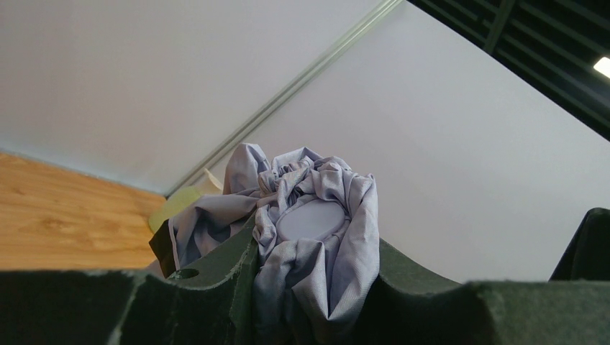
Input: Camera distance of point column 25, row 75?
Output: 19.1 in
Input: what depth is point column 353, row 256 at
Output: 3.4 in
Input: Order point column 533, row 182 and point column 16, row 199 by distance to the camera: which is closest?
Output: Point column 16, row 199
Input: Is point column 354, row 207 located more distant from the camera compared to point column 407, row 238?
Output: No
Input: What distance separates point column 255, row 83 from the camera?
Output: 32.8 in
